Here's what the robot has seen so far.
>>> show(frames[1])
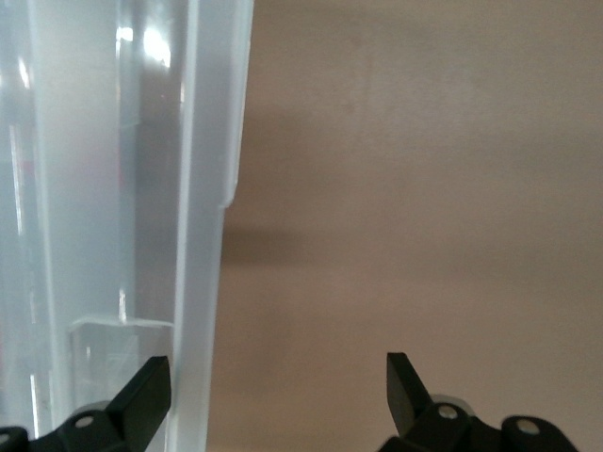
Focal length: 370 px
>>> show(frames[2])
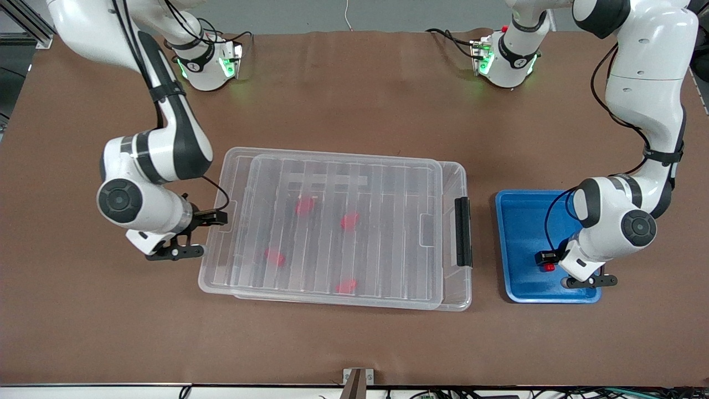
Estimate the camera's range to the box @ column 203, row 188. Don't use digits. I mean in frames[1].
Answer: Six inches.
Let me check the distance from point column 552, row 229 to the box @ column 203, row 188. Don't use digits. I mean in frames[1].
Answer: Twelve inches.
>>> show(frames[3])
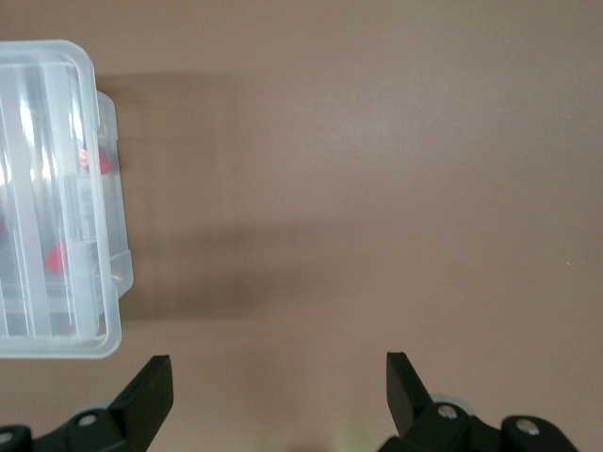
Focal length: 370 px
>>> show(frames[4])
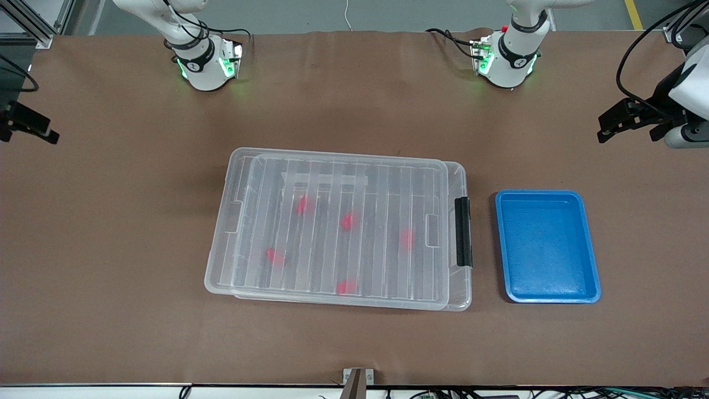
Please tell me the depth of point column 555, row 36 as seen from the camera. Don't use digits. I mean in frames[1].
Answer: Ten inches.
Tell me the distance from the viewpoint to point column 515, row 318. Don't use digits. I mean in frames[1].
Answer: Thirteen inches.
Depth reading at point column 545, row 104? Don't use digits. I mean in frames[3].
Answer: Twenty-two inches.
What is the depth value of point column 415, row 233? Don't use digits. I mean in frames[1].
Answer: Twelve inches.
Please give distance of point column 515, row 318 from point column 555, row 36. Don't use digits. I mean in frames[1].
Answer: Nine inches.
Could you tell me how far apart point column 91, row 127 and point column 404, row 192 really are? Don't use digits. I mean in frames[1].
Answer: Nine inches.
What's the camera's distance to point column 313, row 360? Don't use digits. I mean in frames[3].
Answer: Twenty-six inches.
